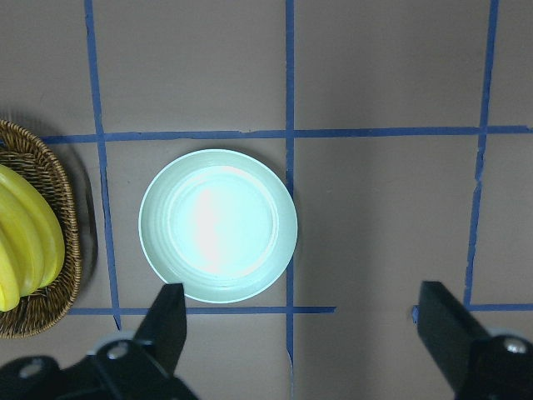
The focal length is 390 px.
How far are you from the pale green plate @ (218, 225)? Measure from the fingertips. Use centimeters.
I'd put it at 34.7 centimeters.
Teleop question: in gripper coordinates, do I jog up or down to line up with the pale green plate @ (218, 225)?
It's down in the gripper's frame.
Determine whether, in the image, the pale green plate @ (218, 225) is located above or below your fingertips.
In the image, the pale green plate @ (218, 225) is above the fingertips.
